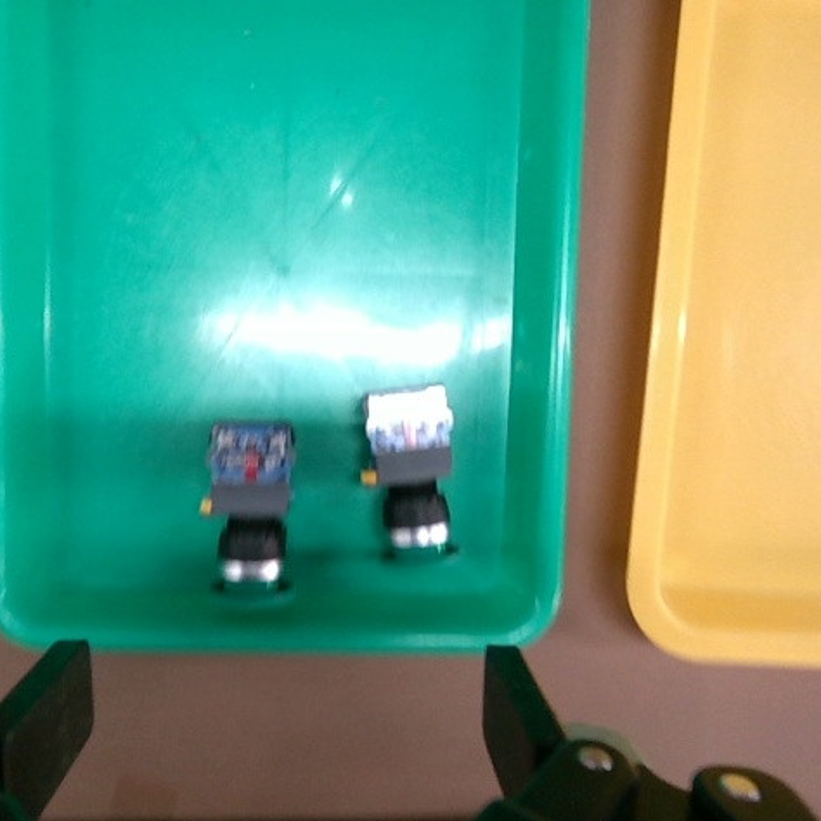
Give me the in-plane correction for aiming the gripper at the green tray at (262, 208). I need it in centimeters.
Left: 2.2 centimeters, then up: 13.7 centimeters.
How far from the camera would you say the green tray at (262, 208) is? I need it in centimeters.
30.0 centimeters.
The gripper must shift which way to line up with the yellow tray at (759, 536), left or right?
Right.
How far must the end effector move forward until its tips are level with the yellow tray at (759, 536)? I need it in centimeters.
15.4 centimeters.
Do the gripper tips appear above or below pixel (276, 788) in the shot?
Above.
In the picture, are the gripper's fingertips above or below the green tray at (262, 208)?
Below.
